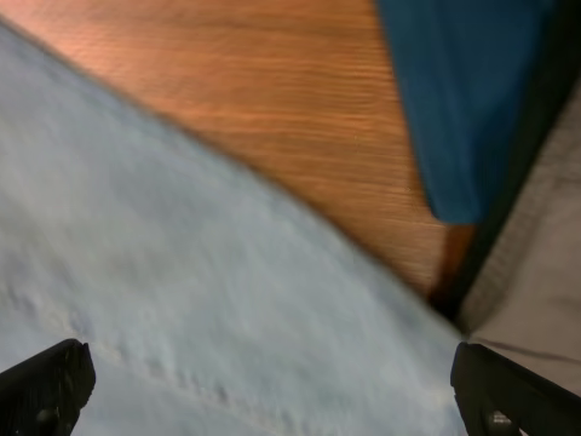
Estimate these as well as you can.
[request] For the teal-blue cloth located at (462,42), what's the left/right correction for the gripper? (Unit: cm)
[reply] 9.1 centimeters right.
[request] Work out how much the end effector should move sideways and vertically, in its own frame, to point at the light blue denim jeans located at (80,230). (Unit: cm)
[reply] 11.7 centimeters left / 3.5 centimeters down.
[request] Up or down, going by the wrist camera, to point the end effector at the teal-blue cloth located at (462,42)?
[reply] Up.
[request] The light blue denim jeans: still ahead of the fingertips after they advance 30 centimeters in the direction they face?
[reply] No.
